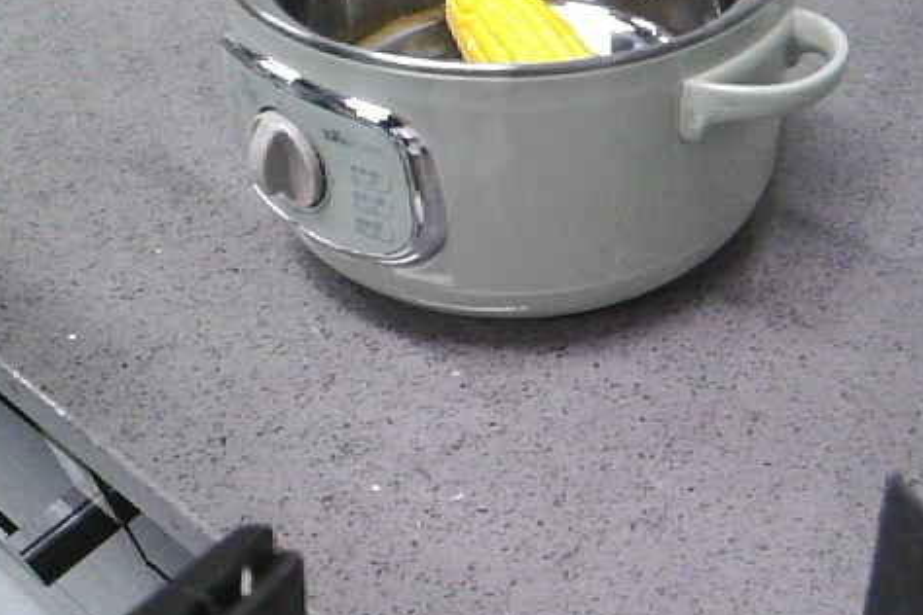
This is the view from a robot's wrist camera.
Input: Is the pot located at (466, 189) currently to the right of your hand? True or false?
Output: false
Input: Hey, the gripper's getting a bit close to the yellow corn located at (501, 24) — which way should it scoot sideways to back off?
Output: right
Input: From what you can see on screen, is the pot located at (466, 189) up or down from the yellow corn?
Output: down
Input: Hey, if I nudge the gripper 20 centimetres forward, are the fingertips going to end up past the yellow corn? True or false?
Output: false
